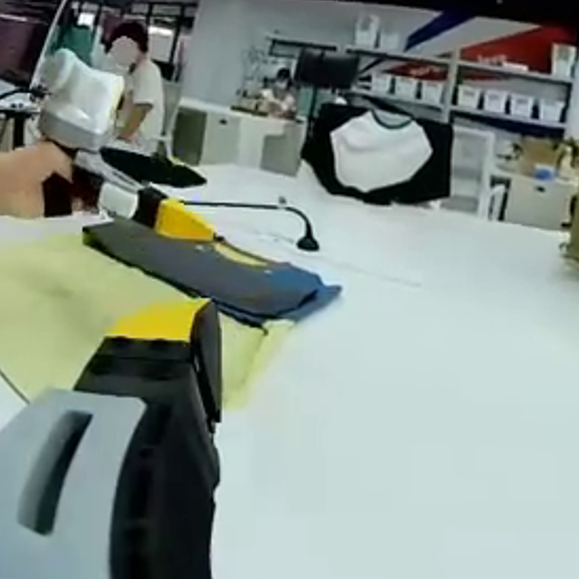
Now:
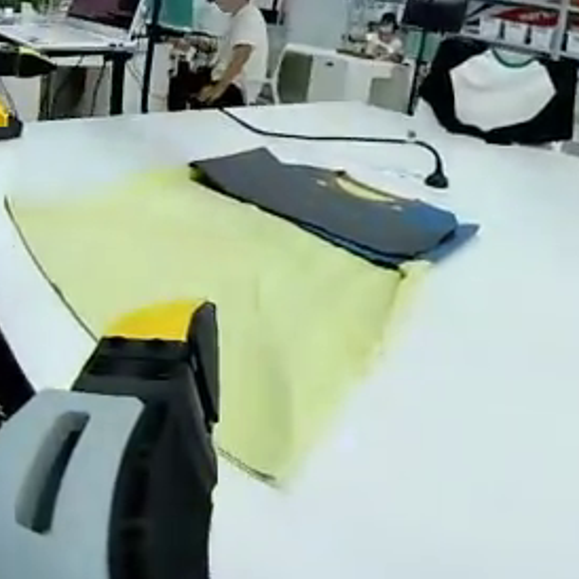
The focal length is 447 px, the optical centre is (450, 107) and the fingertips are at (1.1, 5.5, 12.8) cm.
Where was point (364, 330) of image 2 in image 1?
[228, 382]
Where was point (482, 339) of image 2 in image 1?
[334, 390]
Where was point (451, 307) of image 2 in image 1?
[310, 366]
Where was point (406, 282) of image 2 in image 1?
[268, 340]
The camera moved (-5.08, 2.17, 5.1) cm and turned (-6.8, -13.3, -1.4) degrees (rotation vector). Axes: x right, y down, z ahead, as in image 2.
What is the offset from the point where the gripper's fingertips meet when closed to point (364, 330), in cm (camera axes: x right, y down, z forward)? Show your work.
Match in image 1: (228, 382)
Lens distortion: too large to triangulate
Depth by eye ≈ 28.3 cm
Right of the camera ≈ -6.1 cm
Down from the camera ≈ 15.8 cm
From the fingertips = (right, down, depth) − fingertips = (-6.1, 15.8, 28.3) − (1.1, 5.5, 12.8) = (-7.2, 10.3, 15.5) cm
Between the fingers? no
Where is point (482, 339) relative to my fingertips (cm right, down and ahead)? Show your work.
Match in image 1: (334, 390)
Lens distortion: too large to triangulate
Depth by eye ≈ 30.4 cm
Right of the camera ≈ 2.4 cm
Down from the camera ≈ 17.5 cm
From the fingertips = (right, down, depth) − fingertips = (2.4, 17.5, 30.4) − (1.1, 5.5, 12.8) = (1.3, 12.0, 17.6) cm
Between the fingers? no
